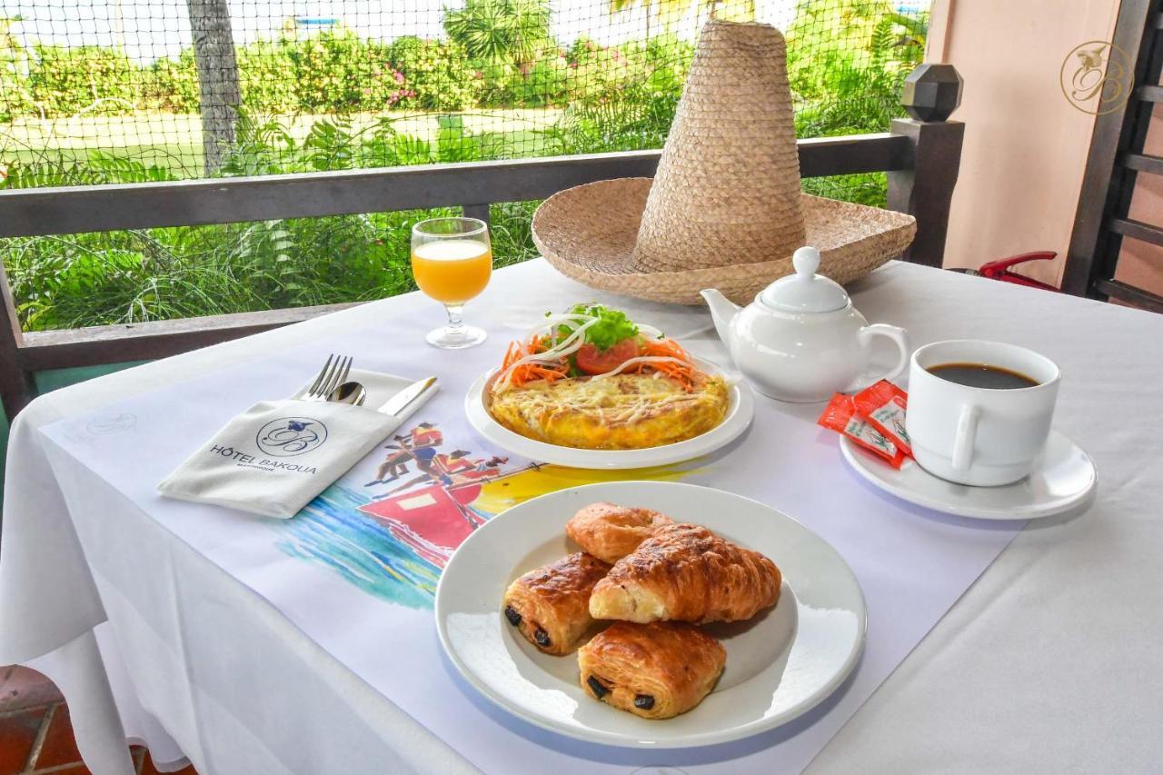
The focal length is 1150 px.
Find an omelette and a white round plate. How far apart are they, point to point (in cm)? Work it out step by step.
Omelette: at (611, 411), depth: about 82.0 cm
White round plate: at (754, 646), depth: about 61.2 cm
Gap in the image plane: about 14.0 cm
Depth gap = 82.0 - 61.2 = 20.8 cm
Total distance = sqrt(gap in the image plane^2 + depth gap^2) = sqrt(14.0^2 + 20.8^2) = 25.1 cm
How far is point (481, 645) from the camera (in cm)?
60.1
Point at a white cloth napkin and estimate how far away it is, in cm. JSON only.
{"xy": [287, 450], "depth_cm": 80.6}
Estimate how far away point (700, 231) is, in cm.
115.3
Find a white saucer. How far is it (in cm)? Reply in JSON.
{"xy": [613, 456], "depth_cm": 77.7}
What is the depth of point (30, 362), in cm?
145.9
